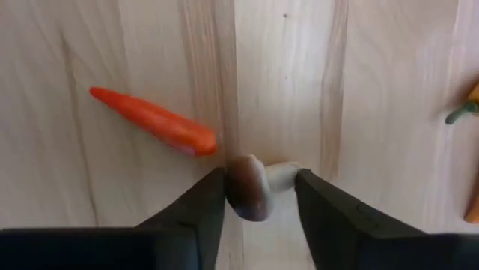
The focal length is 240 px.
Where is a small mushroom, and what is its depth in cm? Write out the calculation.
Pixel: (251, 190)
Edge pixels: (255, 221), (265, 166)
Size in pixels = sqrt((265 - 255)**2 + (221 - 166)**2) = 56 px
True size ~ 2.4 cm
Depth = focal length * true size / size in pixels = 240 * 2.4 / 56 = 10.3 cm
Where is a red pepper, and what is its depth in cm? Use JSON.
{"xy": [153, 121], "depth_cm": 9.9}
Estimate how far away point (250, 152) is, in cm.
11.2
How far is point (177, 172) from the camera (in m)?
0.113
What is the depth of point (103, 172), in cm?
11.2
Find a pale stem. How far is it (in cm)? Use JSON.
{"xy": [286, 174], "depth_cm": 11.0}
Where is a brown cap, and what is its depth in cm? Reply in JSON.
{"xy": [238, 184], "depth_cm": 10.0}
